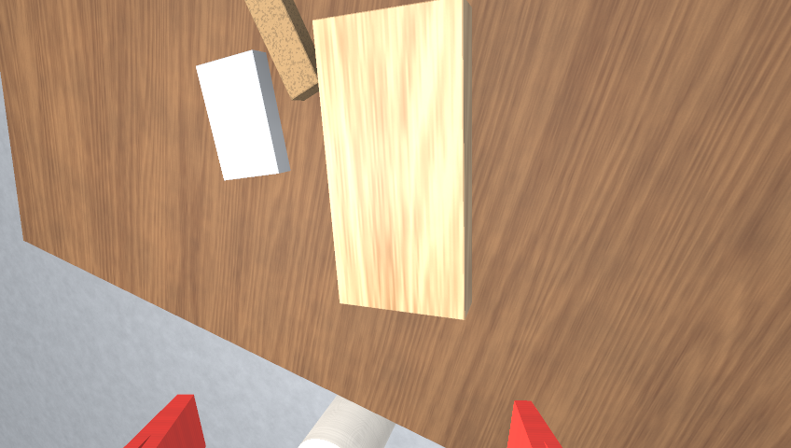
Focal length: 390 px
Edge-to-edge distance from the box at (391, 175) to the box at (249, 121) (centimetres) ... 6.0
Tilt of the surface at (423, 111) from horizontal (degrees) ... 0
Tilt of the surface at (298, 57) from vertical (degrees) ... 90
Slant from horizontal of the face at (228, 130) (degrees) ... 0
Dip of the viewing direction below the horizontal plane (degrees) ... 64
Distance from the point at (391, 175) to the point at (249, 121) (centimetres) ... 15.3
